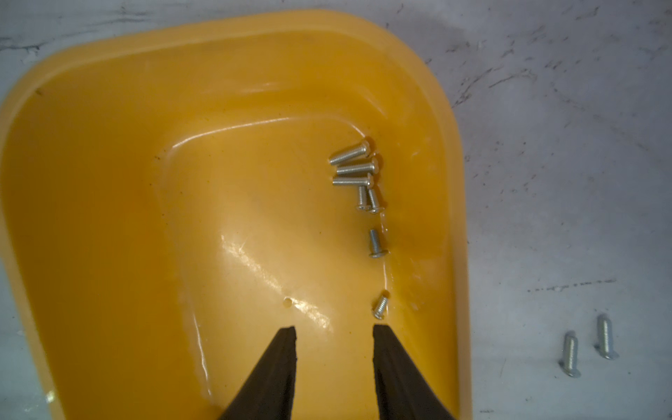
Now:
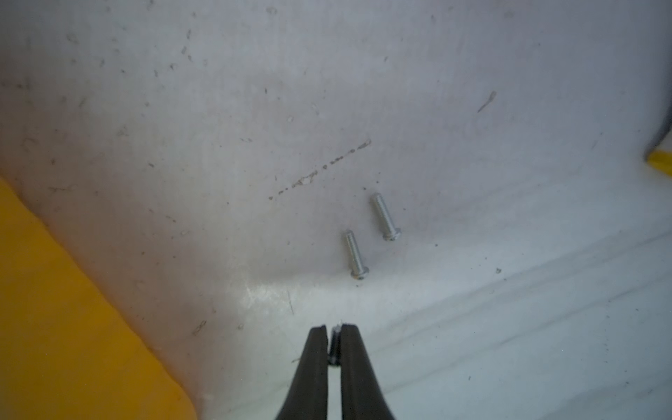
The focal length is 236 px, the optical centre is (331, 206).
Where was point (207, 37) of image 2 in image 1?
[543, 181]
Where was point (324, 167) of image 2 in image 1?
[575, 285]
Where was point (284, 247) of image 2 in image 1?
[519, 327]
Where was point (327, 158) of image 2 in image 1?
[580, 279]
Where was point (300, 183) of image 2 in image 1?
[553, 289]
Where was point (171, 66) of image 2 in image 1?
[512, 191]
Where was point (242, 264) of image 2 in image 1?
[486, 326]
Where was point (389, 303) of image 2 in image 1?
[572, 402]
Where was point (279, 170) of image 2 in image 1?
[543, 275]
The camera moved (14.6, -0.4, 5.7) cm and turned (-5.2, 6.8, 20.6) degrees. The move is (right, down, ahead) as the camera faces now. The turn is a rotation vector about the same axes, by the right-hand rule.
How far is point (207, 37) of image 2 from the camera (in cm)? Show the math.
Same point in image 1: (543, 181)
Lens distortion: small, but non-square pixels can throw off triangulation
Depth ≈ 9.6 cm
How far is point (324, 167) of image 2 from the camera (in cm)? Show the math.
Same point in image 1: (575, 285)
Lens distortion: small
Corrected for the turn = (575, 285) rotated by (5.2, -6.8, -20.6) degrees = (528, 180)
Disparity in x = 528 - 324 = 204 px
Pixels from centre = 528 - 331 = 197 px
Depth = (focal length · move right - pixels from centre · move ahead) / disparity = (236 · 14.6 - 197 · 5.7) / 204 = (3445.6 - 1122.9) / 204 = 2322.7 / 204 = 11.4 cm
